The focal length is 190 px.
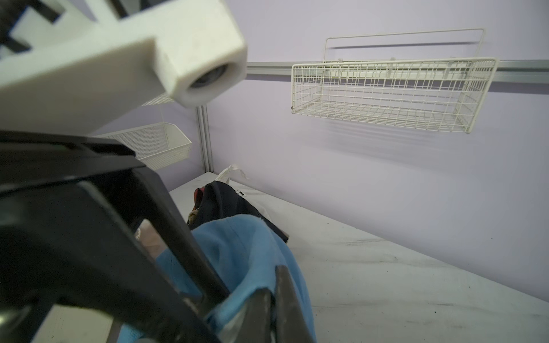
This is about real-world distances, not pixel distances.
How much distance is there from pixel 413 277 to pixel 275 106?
523mm

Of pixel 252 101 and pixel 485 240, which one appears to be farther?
pixel 252 101

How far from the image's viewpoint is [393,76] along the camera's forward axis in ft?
1.259

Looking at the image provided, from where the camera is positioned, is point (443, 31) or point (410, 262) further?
point (410, 262)

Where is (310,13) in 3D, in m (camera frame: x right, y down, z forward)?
(0.091, -0.330, 0.442)

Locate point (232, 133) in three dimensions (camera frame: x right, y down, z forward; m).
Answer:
(-0.145, -0.119, 0.729)

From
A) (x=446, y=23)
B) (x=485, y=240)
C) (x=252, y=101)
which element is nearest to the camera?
(x=446, y=23)

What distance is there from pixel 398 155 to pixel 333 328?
362 millimetres

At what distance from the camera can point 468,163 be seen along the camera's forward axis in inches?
15.09

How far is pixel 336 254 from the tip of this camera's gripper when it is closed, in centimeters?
43.2

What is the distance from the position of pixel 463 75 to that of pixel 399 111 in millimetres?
106

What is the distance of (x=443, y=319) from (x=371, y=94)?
0.426m

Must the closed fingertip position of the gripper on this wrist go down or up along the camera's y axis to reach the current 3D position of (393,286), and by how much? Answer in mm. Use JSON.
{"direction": "down", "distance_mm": 181}

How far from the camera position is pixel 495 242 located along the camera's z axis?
40.1 cm

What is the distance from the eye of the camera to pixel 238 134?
2.348 ft

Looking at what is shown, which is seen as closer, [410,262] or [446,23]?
[446,23]

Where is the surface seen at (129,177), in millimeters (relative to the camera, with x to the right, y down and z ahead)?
(-67, 4, 91)

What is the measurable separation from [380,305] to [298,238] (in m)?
0.209

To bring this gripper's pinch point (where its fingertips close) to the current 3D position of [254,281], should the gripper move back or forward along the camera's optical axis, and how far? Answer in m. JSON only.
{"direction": "back", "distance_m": 0.017}

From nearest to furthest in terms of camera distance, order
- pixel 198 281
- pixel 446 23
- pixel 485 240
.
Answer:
pixel 198 281, pixel 446 23, pixel 485 240

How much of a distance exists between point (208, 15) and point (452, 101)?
472 millimetres

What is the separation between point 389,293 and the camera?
387 mm

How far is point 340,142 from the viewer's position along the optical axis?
0.512m

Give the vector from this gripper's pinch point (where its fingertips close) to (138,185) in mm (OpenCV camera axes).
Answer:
(-64, -43, -4)

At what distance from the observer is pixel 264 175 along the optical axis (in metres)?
0.706

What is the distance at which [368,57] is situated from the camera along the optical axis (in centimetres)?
40.9

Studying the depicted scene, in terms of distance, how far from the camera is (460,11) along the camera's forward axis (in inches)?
12.43
